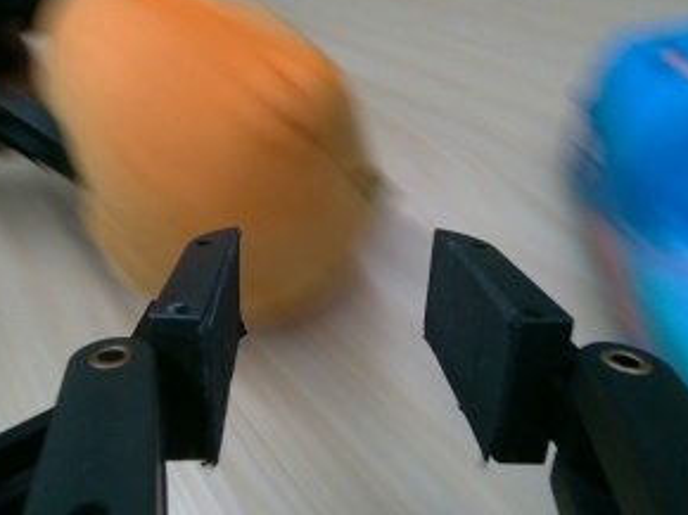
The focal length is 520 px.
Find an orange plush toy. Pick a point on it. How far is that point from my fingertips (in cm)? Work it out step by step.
Where the fingertips would meet: pixel (325, 260), depth: about 11.2 cm
Orange plush toy: pixel (198, 98), depth: about 15.1 cm
Ahead = object depth - fingertip depth = 15.1 - 11.2 = 3.9 cm
Right of the fingertips: about -3.4 cm
Down from the fingertips: about -4.5 cm
Straight-line distance = sqrt(ahead^2 + right^2 + down^2) = sqrt(3.9^2 + (-3.4)^2 + (-4.5)^2) = 6.9 cm
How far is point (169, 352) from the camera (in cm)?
6.9
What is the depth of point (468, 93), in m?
0.326
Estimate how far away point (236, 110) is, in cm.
15.0
